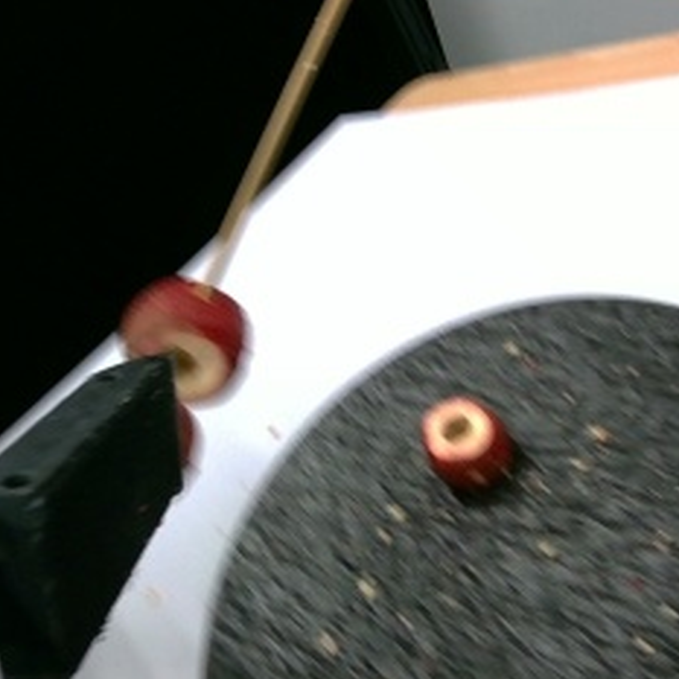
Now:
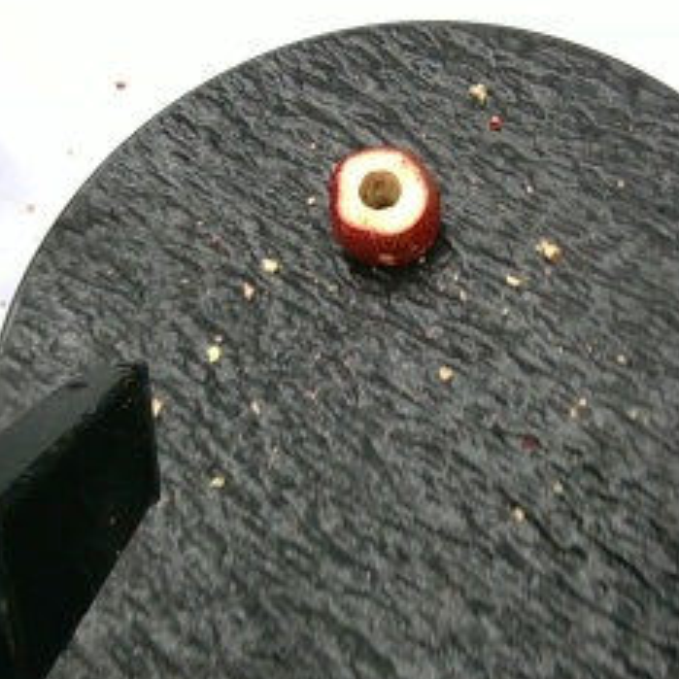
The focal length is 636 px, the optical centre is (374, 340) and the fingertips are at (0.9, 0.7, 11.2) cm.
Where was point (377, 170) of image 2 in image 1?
[449, 415]
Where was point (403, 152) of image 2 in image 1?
[465, 399]
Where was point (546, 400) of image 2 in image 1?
[636, 544]
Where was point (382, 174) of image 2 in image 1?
[454, 417]
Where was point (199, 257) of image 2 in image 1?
[345, 525]
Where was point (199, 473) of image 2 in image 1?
out of view
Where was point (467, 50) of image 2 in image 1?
[497, 330]
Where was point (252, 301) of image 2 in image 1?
[390, 545]
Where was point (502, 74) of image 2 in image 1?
[526, 334]
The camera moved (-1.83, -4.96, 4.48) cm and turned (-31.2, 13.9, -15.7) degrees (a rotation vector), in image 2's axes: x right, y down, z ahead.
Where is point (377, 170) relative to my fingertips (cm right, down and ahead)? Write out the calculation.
Match in image 1: (449, 415)
Lens distortion: small
Corrected for the turn = (449, 415) rotated by (31.2, -13.9, 15.7) degrees = (318, 50)
Parallax in y = 50 - 170 = -120 px
Pixels from centre = 50 - 340 = -290 px
Depth = (focal length × move down - pixels from centre × move ahead) / parallax = (636 × (-4.96) - (-290) × 4.48) / (-120) = (-3154.56 - (-1299.2)) / (-120) = -1855.36 / (-120) = 15.5 cm
Right of the camera = (x - centre x) × depth / focal length = (377 - 374) × 15.5 / 636 = 0.1 cm
Down from the camera = (y - centre y) × depth / focal length = (170 - 340) × 15.5 / 636 = -4.1 cm
From the fingertips = (right, down, depth) - fingertips = (0.1, -4.1, 15.5) - (0.9, 0.7, 11.2) = (-0.8, -4.8, 4.3) cm
If I closed now, would that point be between the fingertips? no
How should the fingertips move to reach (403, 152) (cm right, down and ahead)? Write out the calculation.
Match in image 1: (465, 399)
Lens distortion: small
Corrected for the turn = (465, 399) rotated by (31.2, -13.9, 15.7) degrees = (340, 38)
Parallax in y = 38 - 152 = -114 px
Pixels from centre = 38 - 340 = -302 px
Depth = (focal length × move down - pixels from centre × move ahead) / parallax = (636 × (-4.96) - (-302) × 4.48) / (-114) = (-3154.56 - (-1352.96)) / (-114) = -1801.6 / (-114) = 15.8 cm
Right of the camera = (x - centre x) × depth / focal length = (403 - 374) × 15.8 / 636 = 0.7 cm
Down from the camera = (y - centre y) × depth / focal length = (152 - 340) × 15.8 / 636 = -4.7 cm
From the fingertips = (right, down, depth) - fingertips = (0.7, -4.7, 15.8) - (0.9, 0.7, 11.2) = (-0.2, -5.4, 4.6) cm
If I closed now, would that point be between the fingertips? no
